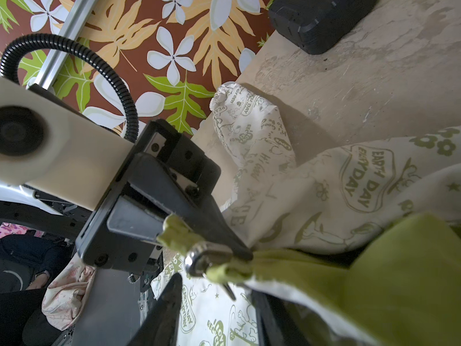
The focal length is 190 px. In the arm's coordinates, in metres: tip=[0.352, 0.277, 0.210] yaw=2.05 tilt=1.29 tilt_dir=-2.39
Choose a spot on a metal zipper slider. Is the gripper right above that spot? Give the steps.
Metal zipper slider: at (202, 258)
Going straight down, the gripper lands at: (342, 321)
Offset right in the picture ≈ 0.014 m (as if seen from straight overhead; perspective puts the point's pixel left of the landing spot)
Offset up in the picture ≈ 0.002 m
Picture right, in the arm's axes = (cos(yaw), sin(yaw)) = (cos(2.05), sin(2.05)) = (-0.461, 0.887)
Picture up, in the arm's axes = (-sin(yaw), cos(yaw)) = (-0.887, -0.461)
Move = offset right × picture right + offset up × picture up = 0.014 × (-0.461, 0.887) + 0.002 × (-0.887, -0.461) = (-0.008, 0.011) m
New position = tip + move = (0.352, 0.277) + (-0.008, 0.011) = (0.344, 0.288) m
Distance to move = √((-0.008)² + 0.011²) = 0.014 m
Lined up (within 0.02 m)? 0.014 < 0.02, so yes
